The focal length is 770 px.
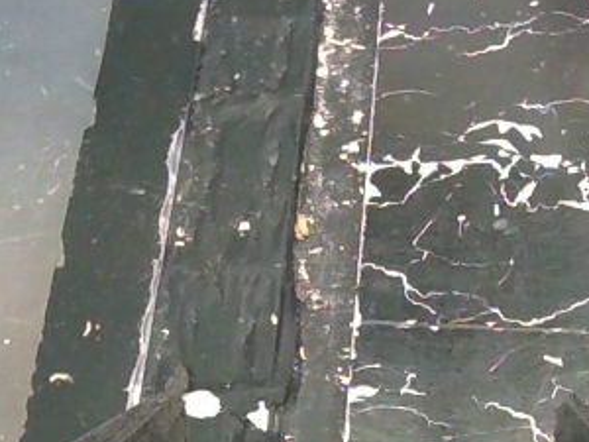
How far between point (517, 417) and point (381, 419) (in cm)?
5.9

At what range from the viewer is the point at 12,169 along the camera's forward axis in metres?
0.434

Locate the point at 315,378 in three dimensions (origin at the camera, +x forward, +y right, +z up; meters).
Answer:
(0.353, 0.010, -0.073)

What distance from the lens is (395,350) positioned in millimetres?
344

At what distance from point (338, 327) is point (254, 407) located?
0.054m

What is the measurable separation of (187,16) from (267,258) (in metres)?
0.157

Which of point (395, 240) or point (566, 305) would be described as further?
point (395, 240)

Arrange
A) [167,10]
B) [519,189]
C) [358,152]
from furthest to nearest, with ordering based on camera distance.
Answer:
[167,10] → [358,152] → [519,189]

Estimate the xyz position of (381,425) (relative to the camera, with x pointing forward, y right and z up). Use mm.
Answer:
(331, 38, -90)

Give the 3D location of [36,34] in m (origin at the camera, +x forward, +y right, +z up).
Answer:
(0.473, -0.147, 0.105)

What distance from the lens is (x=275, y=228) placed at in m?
0.389

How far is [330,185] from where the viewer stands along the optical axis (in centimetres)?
39.4

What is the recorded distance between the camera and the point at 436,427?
325 mm

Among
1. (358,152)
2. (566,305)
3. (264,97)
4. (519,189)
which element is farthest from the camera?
(264,97)

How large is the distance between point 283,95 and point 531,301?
0.172m

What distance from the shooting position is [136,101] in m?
0.436

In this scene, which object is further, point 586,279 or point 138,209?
point 138,209

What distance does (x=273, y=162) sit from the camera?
405 mm

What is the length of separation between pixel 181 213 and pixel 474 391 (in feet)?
0.565

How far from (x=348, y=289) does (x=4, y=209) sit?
191 mm

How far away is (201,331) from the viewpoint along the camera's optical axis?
372 mm

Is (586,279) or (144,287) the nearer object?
(586,279)

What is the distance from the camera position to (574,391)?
1.043ft
